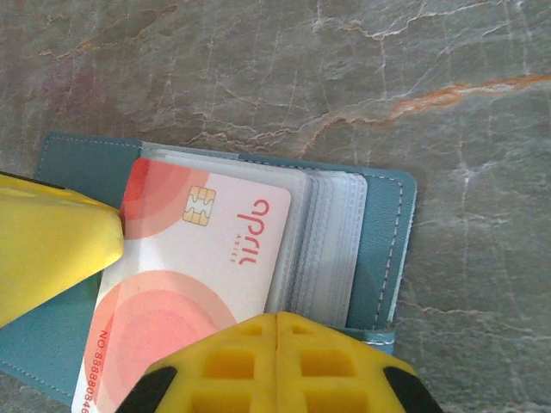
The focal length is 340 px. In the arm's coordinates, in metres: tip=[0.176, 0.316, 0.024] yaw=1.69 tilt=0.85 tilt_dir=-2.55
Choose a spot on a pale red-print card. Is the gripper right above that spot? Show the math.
Pale red-print card: at (192, 274)
Going straight down, the gripper lands at: (297, 327)
Offset right in the image ≈ -0.025 m
Offset up in the image ≈ 0.015 m
Image right, in the arm's axes = (cos(yaw), sin(yaw)) = (cos(1.69), sin(1.69)) = (-0.119, 0.993)
Image up, in the arm's axes = (-sin(yaw), cos(yaw)) = (-0.993, -0.119)
Move = offset right · image right + offset up · image up = -0.025 · (-0.119, 0.993) + 0.015 · (-0.993, -0.119) = (-0.012, -0.027) m
Target = tip + move = (0.176, 0.316) + (-0.012, -0.027) = (0.164, 0.289) m
Distance to move = √((-0.012)² + (-0.027)²) = 0.030 m
Lined up (within 0.02 m)? 0.030 ≥ 0.02, so no
